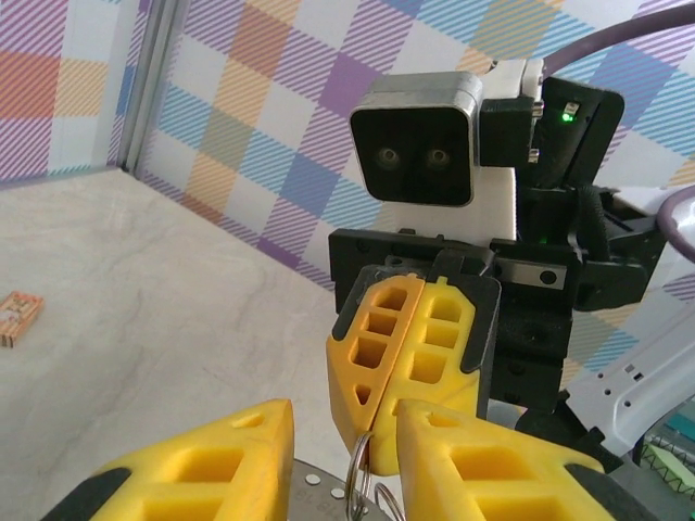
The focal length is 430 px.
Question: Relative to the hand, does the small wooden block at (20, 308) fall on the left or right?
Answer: Left.

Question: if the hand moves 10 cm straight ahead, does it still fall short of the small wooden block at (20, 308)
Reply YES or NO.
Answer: YES.

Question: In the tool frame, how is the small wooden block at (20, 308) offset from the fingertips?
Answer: Left: 30.6 cm / down: 14.4 cm / forward: 27.4 cm.

